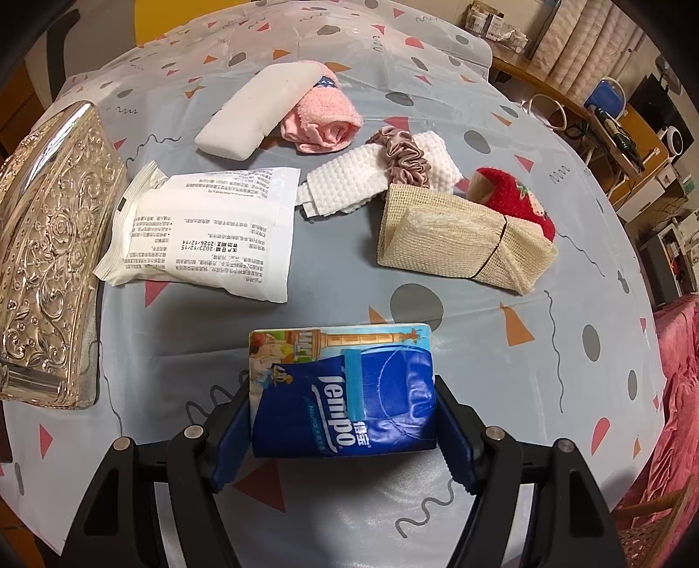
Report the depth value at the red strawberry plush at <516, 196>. 0.124 m.
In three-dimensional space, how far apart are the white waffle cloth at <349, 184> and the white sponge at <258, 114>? 0.085 m.
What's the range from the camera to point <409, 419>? 0.088 m.
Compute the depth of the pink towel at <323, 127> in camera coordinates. 0.153 m.
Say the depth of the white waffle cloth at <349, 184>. 0.144 m.
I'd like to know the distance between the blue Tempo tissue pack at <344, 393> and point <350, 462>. 0.049 m.
